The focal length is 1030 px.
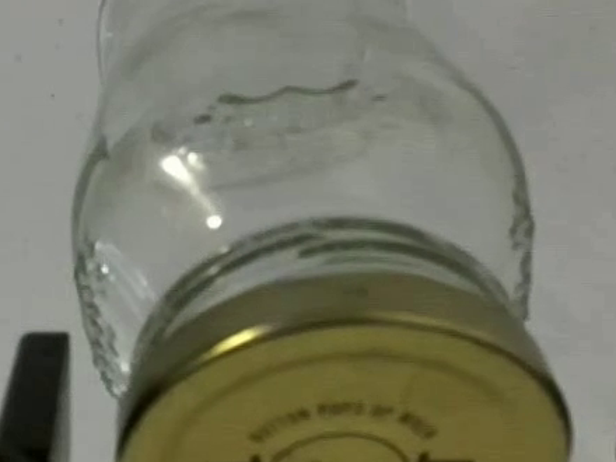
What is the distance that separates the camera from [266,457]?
16.7cm

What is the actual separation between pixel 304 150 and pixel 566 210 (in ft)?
0.56

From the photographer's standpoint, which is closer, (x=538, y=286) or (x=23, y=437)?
(x=23, y=437)

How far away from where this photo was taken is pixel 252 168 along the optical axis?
0.635 feet

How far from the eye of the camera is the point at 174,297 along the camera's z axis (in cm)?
18.1

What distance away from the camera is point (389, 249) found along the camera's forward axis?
0.578 ft

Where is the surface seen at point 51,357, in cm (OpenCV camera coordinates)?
(-3.7, 1.8, 14.2)

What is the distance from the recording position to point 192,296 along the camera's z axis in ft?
0.58

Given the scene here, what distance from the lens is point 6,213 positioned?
0.32m

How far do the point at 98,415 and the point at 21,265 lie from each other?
0.07 m

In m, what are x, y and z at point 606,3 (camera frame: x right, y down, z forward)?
(0.084, -0.065, 0.310)

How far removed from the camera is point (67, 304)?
0.34 metres

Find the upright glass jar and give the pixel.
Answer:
(307,154)

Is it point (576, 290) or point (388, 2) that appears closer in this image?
point (388, 2)

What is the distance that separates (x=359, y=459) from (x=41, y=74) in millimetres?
175

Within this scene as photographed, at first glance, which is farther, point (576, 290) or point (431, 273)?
point (576, 290)

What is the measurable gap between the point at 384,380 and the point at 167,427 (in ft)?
0.12

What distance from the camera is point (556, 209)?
1.125 feet
